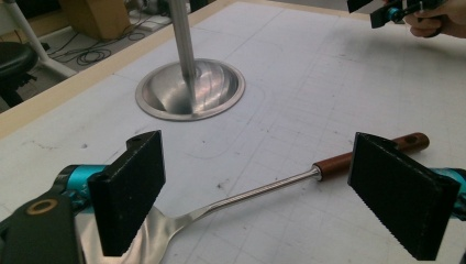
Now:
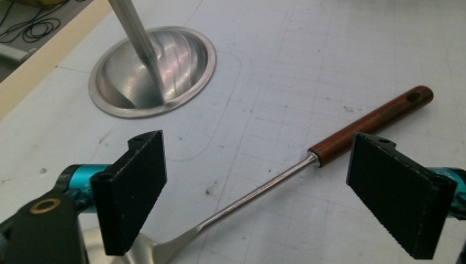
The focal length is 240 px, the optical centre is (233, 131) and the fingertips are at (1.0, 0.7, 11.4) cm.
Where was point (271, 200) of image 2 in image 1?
[273, 202]
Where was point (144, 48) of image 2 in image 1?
[188, 68]
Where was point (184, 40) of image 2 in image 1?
[220, 70]
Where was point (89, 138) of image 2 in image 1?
[127, 128]
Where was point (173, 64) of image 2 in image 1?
[206, 87]
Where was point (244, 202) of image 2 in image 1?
[250, 196]
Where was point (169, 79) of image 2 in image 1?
[201, 97]
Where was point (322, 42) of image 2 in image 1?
[337, 90]
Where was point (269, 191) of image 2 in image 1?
[273, 192]
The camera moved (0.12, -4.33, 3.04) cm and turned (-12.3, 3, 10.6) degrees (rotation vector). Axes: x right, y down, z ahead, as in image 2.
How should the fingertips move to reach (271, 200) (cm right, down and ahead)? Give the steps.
Match in image 1: (273, 202)
Lens distortion: small
Without the rotation = (273, 202) rotated by (12.3, -3, -10.6) degrees = (266, 142)
Parallax in y = 142 − 200 = -58 px
Pixels from centre = 142 − 131 = 11 px
Depth = (focal length × move down − pixels from centre × move ahead) ÷ parallax = (240 × (-4.33) − 11 × 3.04) ÷ (-58) = (-1039.2 − 33.44) ÷ (-58) = -1072.64 ÷ (-58) = 18.5 cm
Right of the camera = (x − centre x) × depth ÷ focal length = (271 − 233) × 18.5 ÷ 240 = 2.9 cm
Down from the camera = (y − centre y) × depth ÷ focal length = (200 − 131) × 18.5 ÷ 240 = 5.3 cm
From the fingertips = (right, down, depth) − fingertips = (2.9, 5.3, 18.5) − (1.0, 0.7, 11.4) = (1.9, 4.6, 7.1) cm
Between the fingers? no
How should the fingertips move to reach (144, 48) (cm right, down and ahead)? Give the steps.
Match in image 1: (188, 68)
Lens distortion: small
Without the rotation = (188, 68) rotated by (12.3, -3, -10.6) degrees = (154, 20)
Parallax in y = 20 − 48 = -28 px
Pixels from centre = 20 − 131 = -111 px
Depth = (focal length × move down − pixels from centre × move ahead) ÷ parallax = (240 × (-4.33) − (-111) × 3.04) ÷ (-28) = (-1039.2 − (-337.44)) ÷ (-28) = -701.76 ÷ (-28) = 25.1 cm
Right of the camera ≈ -9.4 cm
Down from the camera ≈ -8.8 cm
From the fingertips = (right, down, depth) − fingertips = (-9.4, -8.8, 25.1) − (1.0, 0.7, 11.4) = (-10.4, -9.5, 13.7) cm
Between the fingers? no
